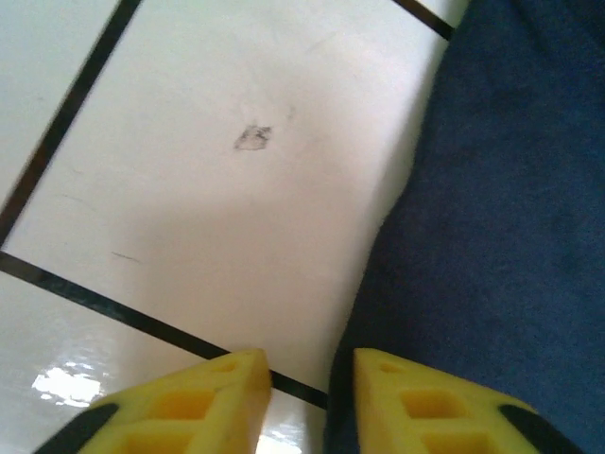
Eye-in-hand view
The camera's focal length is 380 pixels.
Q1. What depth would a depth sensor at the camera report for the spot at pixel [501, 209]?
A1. 9.9 cm.

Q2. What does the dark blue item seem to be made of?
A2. It seems to be made of soft fabric.

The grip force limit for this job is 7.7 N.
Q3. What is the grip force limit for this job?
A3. The grip force limit is 7.7 N.

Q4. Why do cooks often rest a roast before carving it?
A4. Resting helps the meat keep more of its juices when it is cut.

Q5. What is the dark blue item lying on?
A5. On the tiled floor

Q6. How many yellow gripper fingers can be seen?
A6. There are two yellow gripper fingers.

